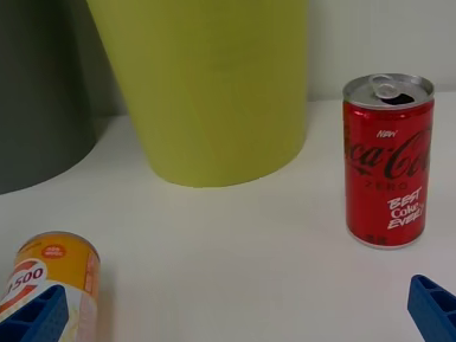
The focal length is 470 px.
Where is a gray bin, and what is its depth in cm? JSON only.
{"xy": [10, 58], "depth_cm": 39.0}
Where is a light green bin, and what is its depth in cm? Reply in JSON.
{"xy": [199, 23], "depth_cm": 32.3}
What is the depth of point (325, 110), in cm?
50.7
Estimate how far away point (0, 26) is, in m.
0.374
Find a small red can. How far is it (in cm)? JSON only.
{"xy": [389, 159], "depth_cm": 26.9}
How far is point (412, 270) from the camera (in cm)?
28.8
